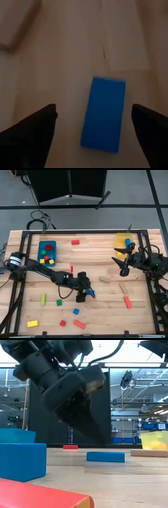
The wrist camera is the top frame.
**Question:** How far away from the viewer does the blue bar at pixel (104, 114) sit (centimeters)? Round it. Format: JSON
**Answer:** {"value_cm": 12}

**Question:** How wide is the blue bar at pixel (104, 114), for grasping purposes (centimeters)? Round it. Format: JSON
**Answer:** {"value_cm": 3}

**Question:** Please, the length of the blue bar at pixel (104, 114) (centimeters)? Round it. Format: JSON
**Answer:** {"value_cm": 6}

